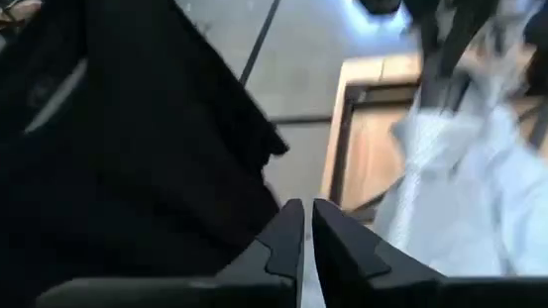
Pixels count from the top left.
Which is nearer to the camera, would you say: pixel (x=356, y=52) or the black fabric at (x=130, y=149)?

The black fabric at (x=130, y=149) is the nearer one.

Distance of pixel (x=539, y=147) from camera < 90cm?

yes

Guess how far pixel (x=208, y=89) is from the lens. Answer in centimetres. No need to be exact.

It's 45cm away.

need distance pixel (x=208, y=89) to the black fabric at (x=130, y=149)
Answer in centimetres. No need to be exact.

Roughly 16cm in a straight line.

